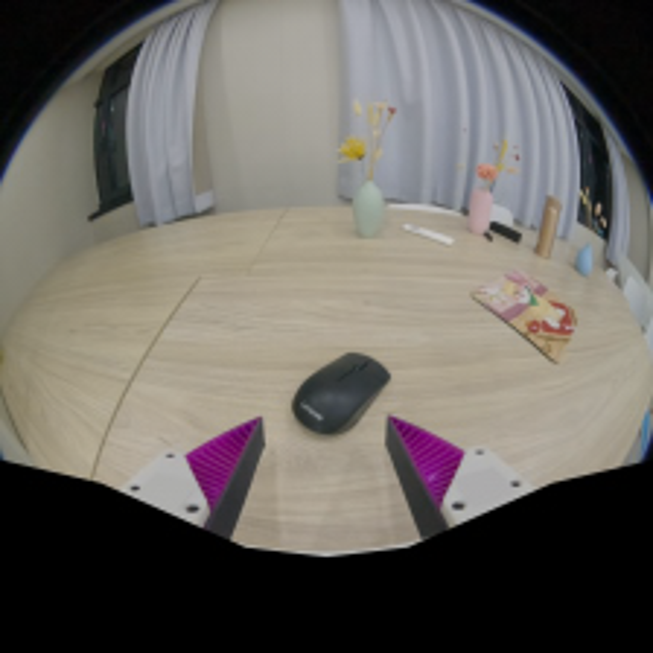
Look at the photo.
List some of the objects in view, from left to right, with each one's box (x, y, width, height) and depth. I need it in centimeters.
- black computer mouse: [292, 353, 99, 81]; 21.9 cm
- yellow flower: [338, 137, 26, 26]; 43.8 cm
- light green vase: [353, 181, 32, 58]; 51.2 cm
- pink vase: [469, 187, 24, 49]; 58.1 cm
- colorful booklet: [472, 271, 105, 90]; 37.7 cm
- orange flower: [475, 163, 23, 21]; 49.6 cm
- small black object: [490, 222, 32, 20]; 64.5 cm

